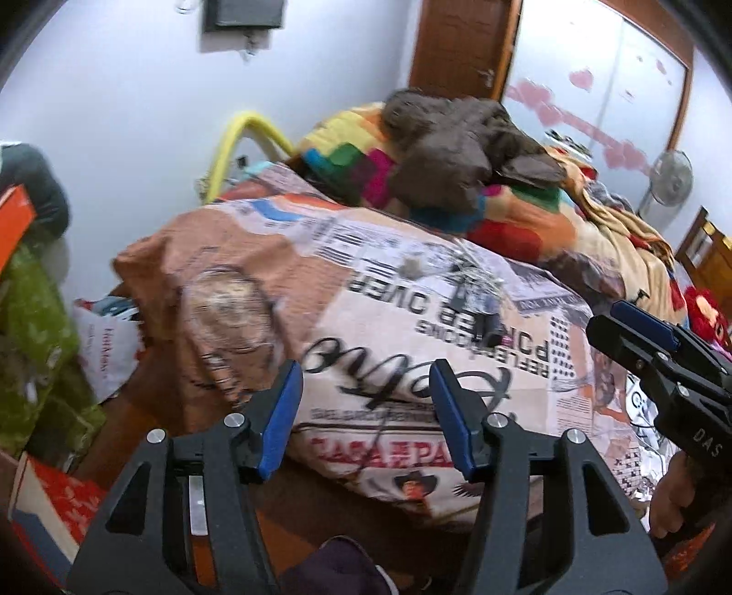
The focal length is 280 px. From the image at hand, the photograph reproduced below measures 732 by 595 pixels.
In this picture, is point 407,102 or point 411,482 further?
point 407,102

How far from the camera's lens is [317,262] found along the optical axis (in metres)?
0.439

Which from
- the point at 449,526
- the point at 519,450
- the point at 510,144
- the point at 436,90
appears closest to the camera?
the point at 519,450

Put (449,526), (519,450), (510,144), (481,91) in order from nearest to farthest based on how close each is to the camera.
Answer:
(519,450)
(449,526)
(510,144)
(481,91)

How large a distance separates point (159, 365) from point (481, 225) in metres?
1.035

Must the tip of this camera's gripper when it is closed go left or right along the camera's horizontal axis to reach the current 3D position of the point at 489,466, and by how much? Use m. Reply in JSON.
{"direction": "right", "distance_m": 0.035}

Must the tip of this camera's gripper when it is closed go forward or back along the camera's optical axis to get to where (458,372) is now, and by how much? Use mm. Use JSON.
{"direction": "forward", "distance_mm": 197}

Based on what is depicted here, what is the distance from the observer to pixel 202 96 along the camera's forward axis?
0.791 metres

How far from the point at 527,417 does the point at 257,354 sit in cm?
35.7

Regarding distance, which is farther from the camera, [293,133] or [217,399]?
[293,133]

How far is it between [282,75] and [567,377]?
1655 millimetres

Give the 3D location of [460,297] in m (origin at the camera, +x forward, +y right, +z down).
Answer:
(0.413, 0.143, 0.003)

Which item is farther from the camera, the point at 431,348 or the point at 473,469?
the point at 431,348

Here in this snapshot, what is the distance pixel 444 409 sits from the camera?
94mm

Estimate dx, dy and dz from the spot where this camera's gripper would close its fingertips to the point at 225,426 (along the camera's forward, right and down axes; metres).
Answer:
(-0.059, -0.043, 0.005)

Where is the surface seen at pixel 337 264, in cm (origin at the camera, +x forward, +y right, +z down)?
(44.1, -4.6, -4.8)

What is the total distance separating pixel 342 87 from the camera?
1579mm

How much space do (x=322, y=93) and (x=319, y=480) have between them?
1.959 m

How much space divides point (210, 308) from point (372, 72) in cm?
236.5

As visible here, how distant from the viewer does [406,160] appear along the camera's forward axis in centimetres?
51.0

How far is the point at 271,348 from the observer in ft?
1.145

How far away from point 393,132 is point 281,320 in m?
0.637

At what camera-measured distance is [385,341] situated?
0.352 meters

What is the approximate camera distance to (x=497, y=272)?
18.49 inches

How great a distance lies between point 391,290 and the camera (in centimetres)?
41.2

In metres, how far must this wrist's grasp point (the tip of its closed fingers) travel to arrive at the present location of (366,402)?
0.224

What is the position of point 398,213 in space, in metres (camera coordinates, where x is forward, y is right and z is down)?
(0.659, 0.078, -0.200)
